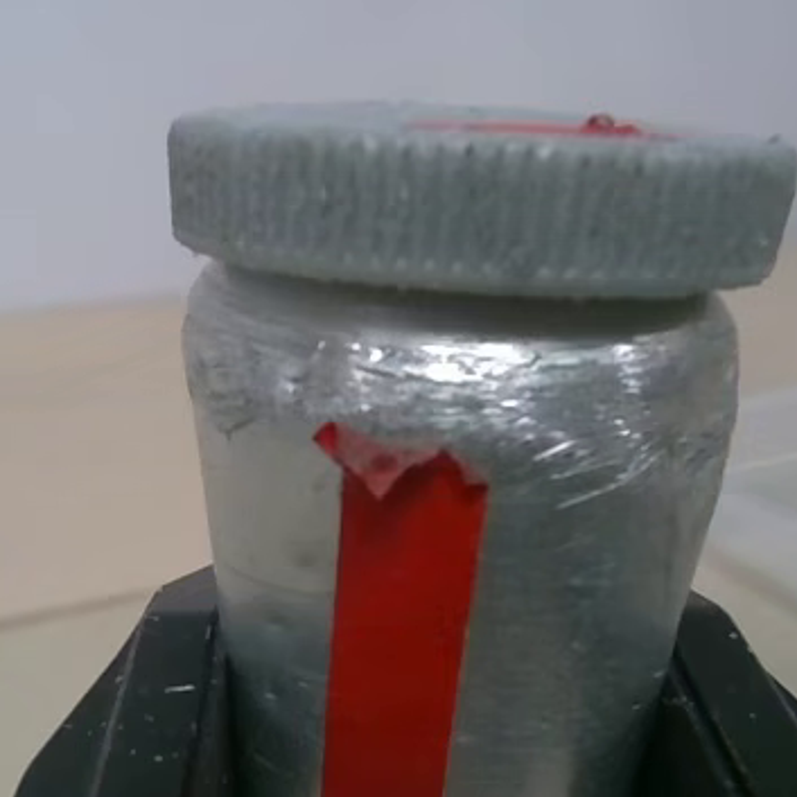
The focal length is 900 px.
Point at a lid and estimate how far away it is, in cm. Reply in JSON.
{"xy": [484, 195], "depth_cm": 5.4}
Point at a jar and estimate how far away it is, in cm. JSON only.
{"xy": [450, 644], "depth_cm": 6.2}
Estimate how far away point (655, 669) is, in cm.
6.9
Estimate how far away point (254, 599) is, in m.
0.068
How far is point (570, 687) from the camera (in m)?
0.065
